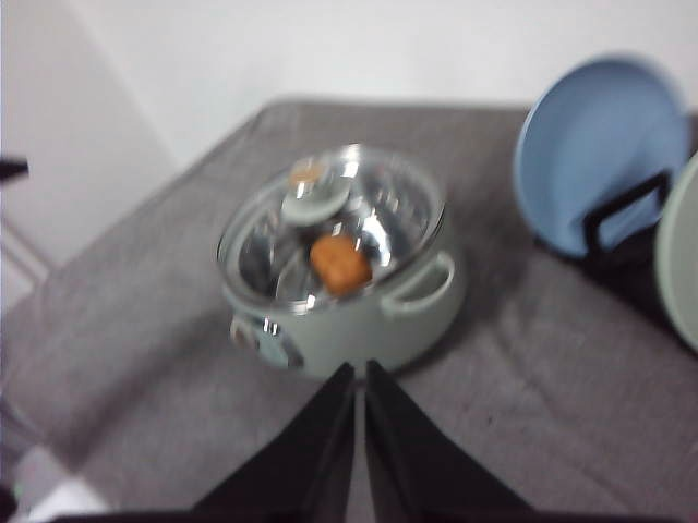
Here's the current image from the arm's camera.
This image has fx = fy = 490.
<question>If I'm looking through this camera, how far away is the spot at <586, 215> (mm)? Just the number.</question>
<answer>507</answer>
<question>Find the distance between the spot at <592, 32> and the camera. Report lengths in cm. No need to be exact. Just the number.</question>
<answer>67</answer>
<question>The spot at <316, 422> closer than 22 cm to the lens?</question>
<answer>Yep.</answer>
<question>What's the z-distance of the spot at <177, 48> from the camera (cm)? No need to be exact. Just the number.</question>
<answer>122</answer>
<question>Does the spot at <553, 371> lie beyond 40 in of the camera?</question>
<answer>Nope.</answer>
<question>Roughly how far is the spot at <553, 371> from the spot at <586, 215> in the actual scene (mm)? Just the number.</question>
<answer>166</answer>
